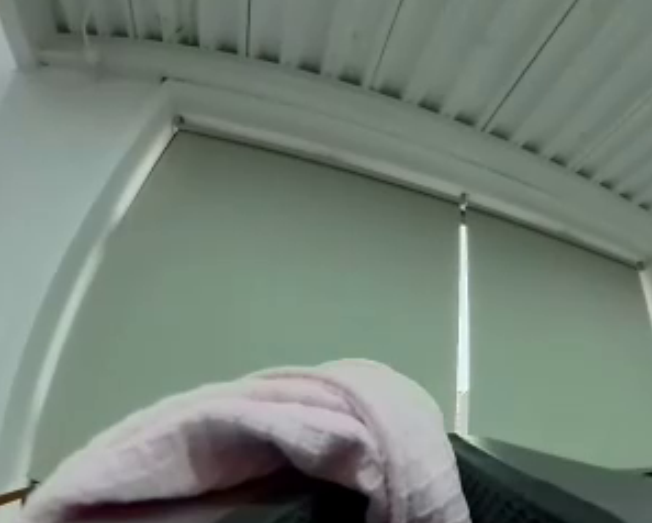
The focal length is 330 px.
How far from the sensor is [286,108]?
1732 millimetres

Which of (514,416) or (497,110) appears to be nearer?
(514,416)

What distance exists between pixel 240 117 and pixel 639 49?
2146 mm

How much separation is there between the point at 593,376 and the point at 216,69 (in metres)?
2.810

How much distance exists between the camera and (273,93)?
1717 millimetres

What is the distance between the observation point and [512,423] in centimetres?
134.8

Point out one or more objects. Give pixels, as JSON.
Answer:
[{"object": "pink garment", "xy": [363, 480]}]

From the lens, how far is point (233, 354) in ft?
4.441

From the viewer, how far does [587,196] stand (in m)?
1.816

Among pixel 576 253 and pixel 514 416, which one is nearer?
pixel 514 416

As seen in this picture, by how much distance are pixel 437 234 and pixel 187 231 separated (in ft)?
4.231

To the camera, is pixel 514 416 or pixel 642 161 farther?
pixel 642 161

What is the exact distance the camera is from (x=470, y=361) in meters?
1.473

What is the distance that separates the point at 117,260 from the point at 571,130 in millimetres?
2538

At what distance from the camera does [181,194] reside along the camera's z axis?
1644mm

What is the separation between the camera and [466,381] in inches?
56.09

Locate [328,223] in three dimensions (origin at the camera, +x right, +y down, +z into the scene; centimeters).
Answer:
(0.8, -19.5, 169.9)

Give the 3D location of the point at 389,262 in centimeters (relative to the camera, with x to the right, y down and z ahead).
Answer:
(31.8, 0.5, 165.6)
